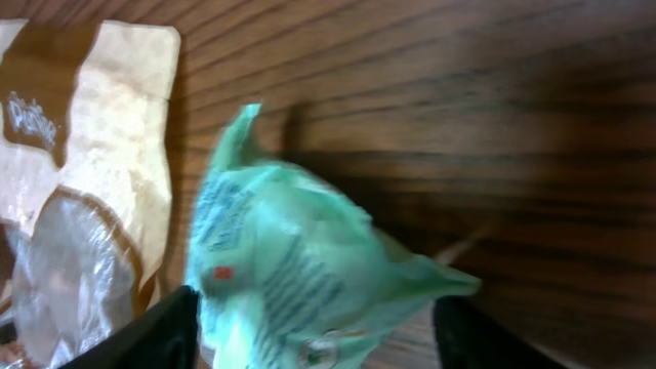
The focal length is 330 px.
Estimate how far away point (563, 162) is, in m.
0.076
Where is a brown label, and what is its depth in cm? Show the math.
Pixel: (46, 52)
Edge pixels: (25, 144), (53, 29)
Apparent span = sqrt((53 - 25)^2 + (144 - 29)^2) = 118 px
Real span: about 5.8 cm
Distance from the camera = focal length * real span / apparent span = 330 * 5.8 / 118 = 16.2 cm
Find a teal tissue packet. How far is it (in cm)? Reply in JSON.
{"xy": [309, 281], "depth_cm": 7.9}
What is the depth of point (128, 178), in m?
0.139
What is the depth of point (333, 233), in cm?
7.8
